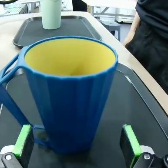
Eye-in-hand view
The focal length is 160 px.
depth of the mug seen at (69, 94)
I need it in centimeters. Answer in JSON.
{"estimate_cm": 11}
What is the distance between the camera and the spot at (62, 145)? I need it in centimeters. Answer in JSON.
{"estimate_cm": 16}
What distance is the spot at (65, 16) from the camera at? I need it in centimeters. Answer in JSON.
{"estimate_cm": 67}
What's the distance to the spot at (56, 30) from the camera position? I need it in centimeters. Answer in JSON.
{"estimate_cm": 53}
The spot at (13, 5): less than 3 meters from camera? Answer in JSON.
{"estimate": true}
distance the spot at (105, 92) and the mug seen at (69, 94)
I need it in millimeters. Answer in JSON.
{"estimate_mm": 33}
